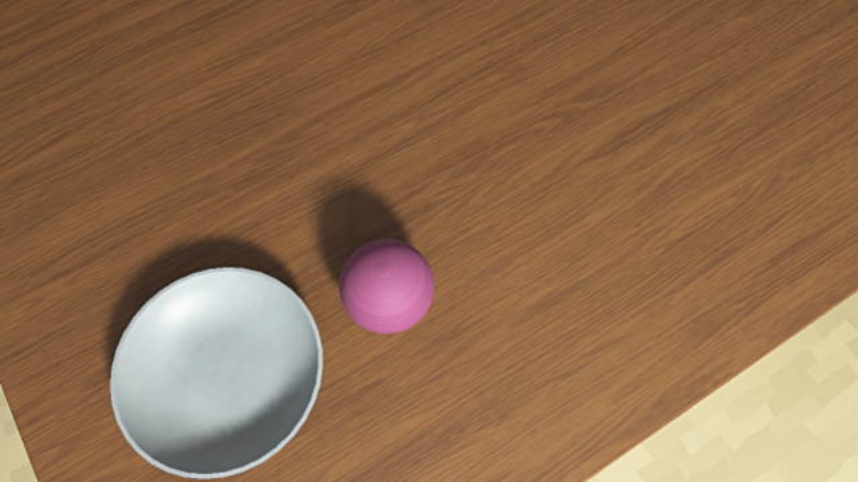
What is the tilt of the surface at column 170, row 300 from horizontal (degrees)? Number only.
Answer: 51
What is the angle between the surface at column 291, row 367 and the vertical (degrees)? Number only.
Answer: 63
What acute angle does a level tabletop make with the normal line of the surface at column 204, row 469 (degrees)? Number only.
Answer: 40
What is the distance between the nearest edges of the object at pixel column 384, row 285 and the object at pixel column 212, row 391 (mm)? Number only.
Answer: 25
